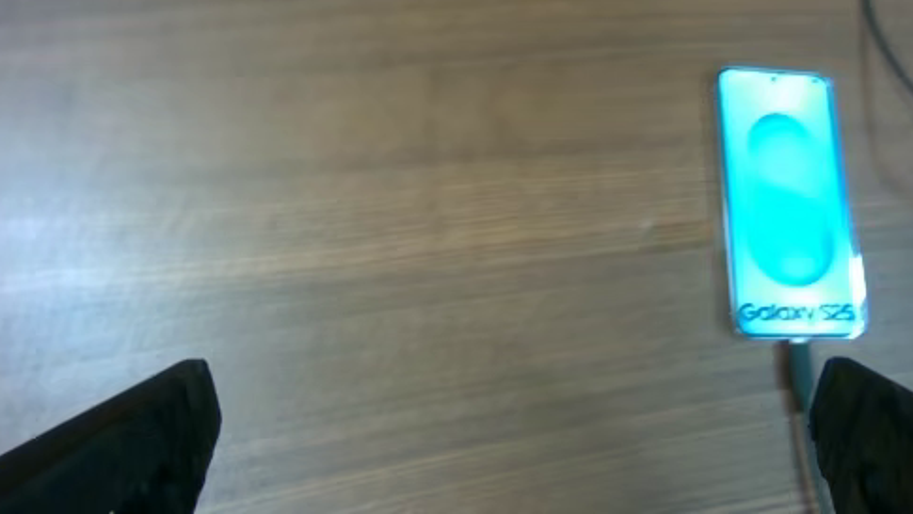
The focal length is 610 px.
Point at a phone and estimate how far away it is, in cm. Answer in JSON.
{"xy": [795, 270], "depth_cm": 31.9}
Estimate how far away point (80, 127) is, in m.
0.283
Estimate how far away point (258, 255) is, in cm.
28.2
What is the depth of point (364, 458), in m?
0.267
